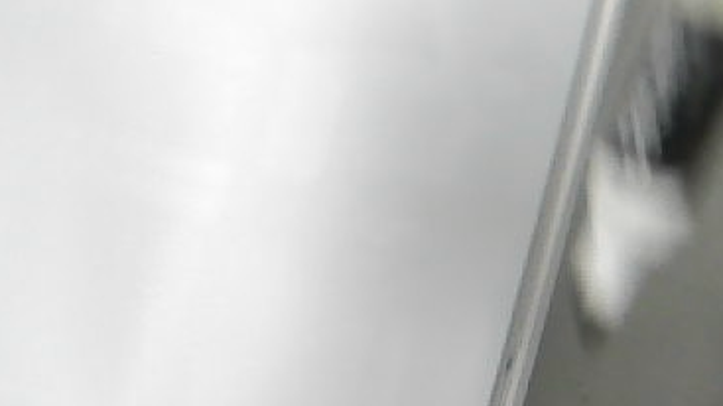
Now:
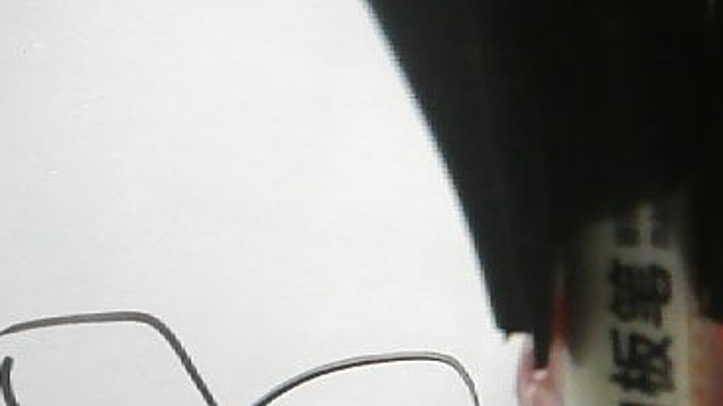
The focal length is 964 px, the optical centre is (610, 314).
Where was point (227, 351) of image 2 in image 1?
out of view
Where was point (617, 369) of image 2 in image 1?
moved
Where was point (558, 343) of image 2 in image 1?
moved
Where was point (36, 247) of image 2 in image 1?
out of view
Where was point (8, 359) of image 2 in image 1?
out of view
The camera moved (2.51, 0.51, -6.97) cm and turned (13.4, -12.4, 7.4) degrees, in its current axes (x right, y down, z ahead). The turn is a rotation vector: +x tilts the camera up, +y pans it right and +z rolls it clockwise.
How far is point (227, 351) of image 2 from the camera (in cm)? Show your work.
In image 1: out of view, so can't triangulate
Depth ≈ 33.2 cm
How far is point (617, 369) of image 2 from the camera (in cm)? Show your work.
In image 1: it moved, so can't triangulate
Depth ≈ 9.9 cm
